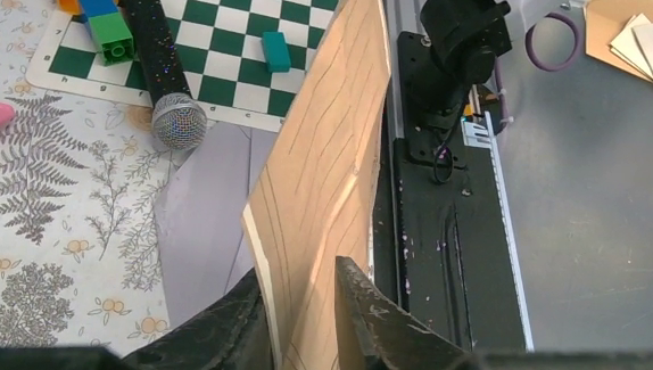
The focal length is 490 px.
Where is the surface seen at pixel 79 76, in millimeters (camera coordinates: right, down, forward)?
(-250, -109, 489)

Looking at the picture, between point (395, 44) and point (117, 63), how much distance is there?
0.34 metres

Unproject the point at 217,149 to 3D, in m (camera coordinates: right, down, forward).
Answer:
(-0.109, -0.035, 0.489)

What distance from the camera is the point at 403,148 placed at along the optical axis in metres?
0.55

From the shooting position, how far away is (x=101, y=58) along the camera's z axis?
19.96 inches

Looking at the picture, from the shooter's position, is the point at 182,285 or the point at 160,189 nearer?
the point at 182,285

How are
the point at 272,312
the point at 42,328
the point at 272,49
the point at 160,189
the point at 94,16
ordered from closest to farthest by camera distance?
1. the point at 272,312
2. the point at 42,328
3. the point at 160,189
4. the point at 94,16
5. the point at 272,49

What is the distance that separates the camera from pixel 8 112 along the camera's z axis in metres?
0.43

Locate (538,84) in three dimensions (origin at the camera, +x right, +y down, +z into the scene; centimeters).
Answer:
(28.7, -13.5, 67.5)

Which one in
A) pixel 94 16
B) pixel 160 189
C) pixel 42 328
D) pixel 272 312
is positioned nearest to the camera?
pixel 272 312

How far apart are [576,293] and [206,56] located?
47.3cm

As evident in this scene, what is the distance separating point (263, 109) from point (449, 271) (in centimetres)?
25.7

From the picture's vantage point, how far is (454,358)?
7.4cm

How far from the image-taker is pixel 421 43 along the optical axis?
63.5 centimetres

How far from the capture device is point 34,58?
0.49 metres

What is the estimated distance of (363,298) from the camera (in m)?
0.10

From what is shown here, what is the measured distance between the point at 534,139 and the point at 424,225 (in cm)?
21.4

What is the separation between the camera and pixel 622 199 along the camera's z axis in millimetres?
606

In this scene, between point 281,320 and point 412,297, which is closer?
point 281,320

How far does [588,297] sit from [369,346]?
523 mm

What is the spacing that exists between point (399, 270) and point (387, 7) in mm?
376

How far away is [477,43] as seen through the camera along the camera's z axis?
1.583ft
